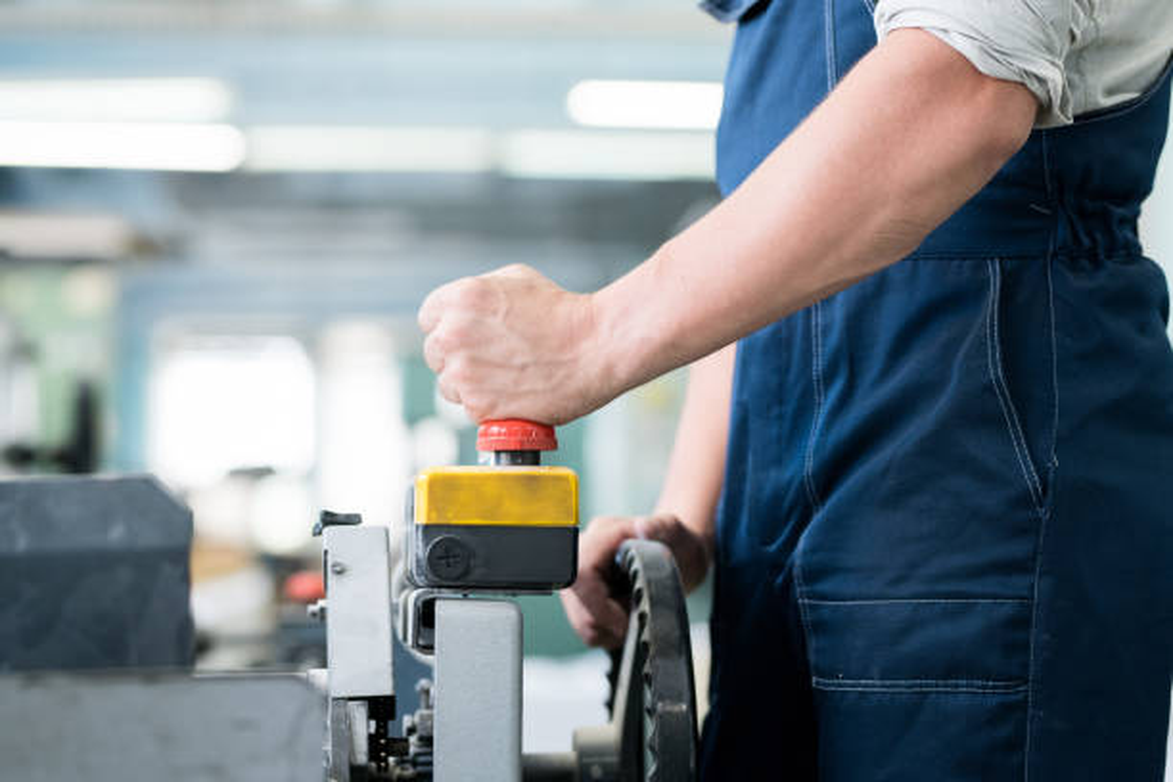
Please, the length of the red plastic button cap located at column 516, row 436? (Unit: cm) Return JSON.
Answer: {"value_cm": 3.6}
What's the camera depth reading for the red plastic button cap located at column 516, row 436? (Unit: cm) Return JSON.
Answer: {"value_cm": 79.3}
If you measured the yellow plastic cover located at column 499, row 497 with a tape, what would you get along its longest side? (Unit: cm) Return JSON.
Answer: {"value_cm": 7.1}
